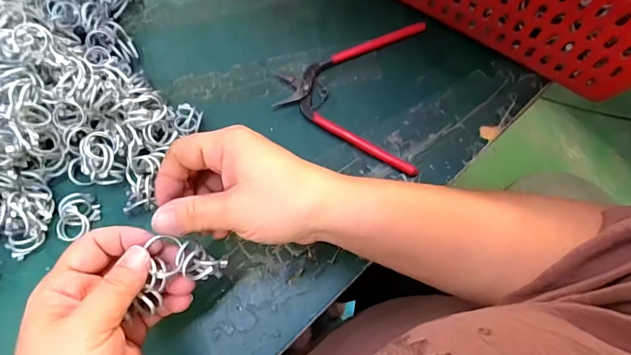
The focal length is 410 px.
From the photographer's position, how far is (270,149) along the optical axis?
23.4cm

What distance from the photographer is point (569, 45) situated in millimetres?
327

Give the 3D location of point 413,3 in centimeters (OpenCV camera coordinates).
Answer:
(9.4, -16.7, 38.8)

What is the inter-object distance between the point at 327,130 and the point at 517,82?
0.609ft

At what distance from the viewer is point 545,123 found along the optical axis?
1190 millimetres

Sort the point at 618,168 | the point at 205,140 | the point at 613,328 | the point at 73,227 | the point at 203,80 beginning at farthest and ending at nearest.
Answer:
the point at 618,168 → the point at 203,80 → the point at 73,227 → the point at 205,140 → the point at 613,328

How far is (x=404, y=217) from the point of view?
24.3 centimetres

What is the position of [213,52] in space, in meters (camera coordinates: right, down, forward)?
(-0.098, -0.119, 0.388)

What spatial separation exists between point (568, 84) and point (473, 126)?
9.7 cm

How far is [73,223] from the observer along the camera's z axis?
0.319 metres

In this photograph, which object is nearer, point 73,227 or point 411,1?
point 73,227

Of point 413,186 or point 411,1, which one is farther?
point 411,1

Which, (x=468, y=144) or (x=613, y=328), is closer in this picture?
(x=613, y=328)

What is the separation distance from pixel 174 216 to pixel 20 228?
15.6cm

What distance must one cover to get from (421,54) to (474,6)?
0.203 feet

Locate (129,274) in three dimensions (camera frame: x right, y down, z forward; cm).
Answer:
(-10.4, 5.5, 22.7)

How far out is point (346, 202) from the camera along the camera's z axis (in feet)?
0.764

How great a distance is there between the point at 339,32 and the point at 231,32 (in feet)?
0.347

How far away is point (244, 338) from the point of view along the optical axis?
297mm

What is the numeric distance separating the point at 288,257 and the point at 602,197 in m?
1.098

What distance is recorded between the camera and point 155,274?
0.237 m

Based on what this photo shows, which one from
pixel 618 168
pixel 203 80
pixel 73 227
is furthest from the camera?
pixel 618 168

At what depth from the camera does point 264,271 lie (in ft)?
1.027
